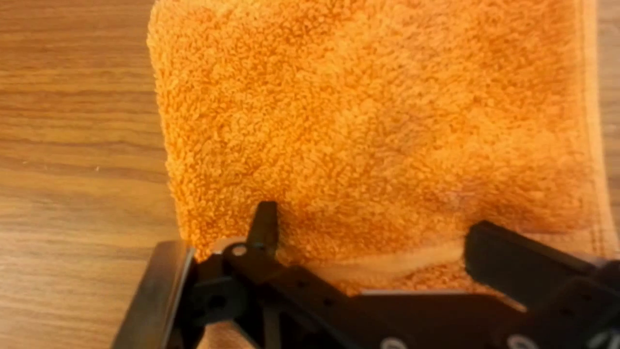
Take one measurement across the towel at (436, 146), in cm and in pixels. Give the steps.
Actual span ≈ 20.1 cm
Opposite edges: (165, 146), (600, 146)
Span in the image = 600 − 165 = 435 px
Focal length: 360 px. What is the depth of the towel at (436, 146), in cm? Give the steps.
Depth = focal length × actual span ÷ span in the image = 360 × 20.1 ÷ 435 = 16.6 cm
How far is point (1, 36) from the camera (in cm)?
22.4
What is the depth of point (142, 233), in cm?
20.3
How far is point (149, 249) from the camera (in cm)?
20.2
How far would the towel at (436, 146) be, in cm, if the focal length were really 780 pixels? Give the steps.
Depth = focal length × actual span ÷ span in the image = 780 × 20.1 ÷ 435 = 36.0 cm
